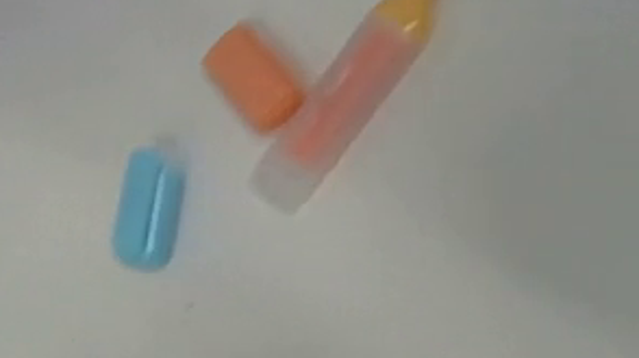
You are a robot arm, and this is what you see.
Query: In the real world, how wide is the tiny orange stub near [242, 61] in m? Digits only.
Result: 0.025
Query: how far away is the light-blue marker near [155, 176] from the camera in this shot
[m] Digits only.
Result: 0.333
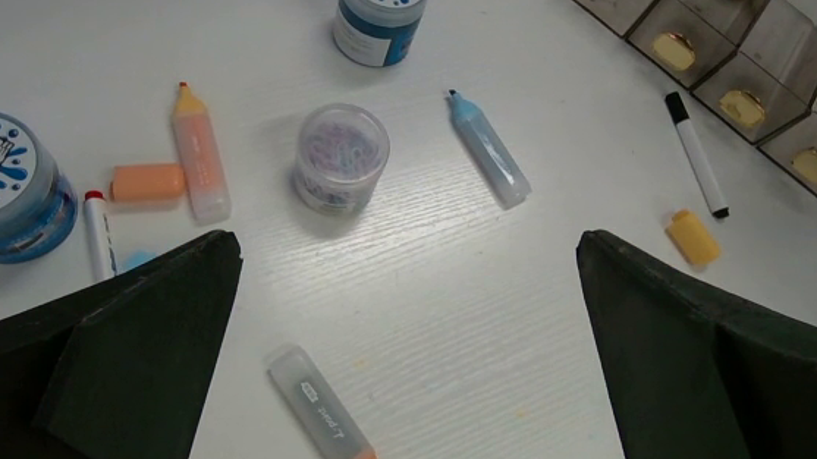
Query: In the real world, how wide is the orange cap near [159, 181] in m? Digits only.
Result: 0.023
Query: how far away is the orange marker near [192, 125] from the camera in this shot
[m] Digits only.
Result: 0.381
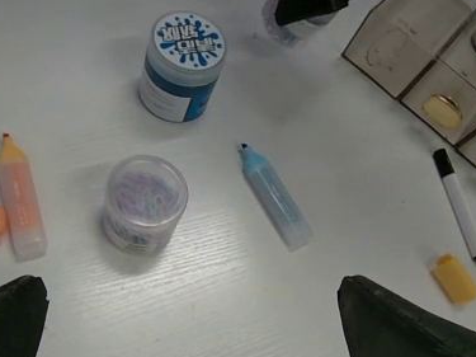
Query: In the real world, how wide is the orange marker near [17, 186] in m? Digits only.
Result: 0.025
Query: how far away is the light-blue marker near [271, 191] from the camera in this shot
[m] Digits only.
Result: 0.428
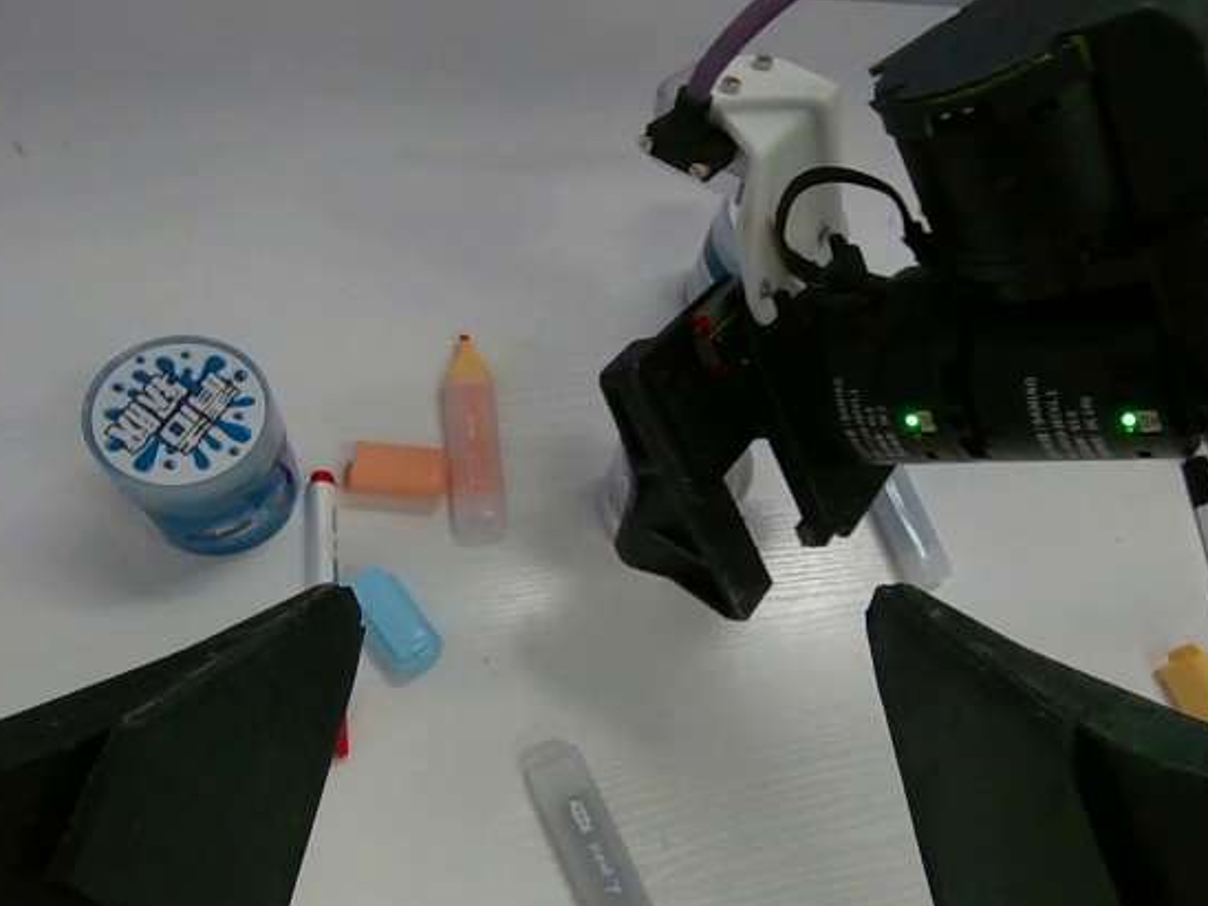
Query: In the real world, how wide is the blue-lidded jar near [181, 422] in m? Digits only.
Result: 0.059
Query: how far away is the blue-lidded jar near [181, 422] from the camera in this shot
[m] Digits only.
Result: 0.301
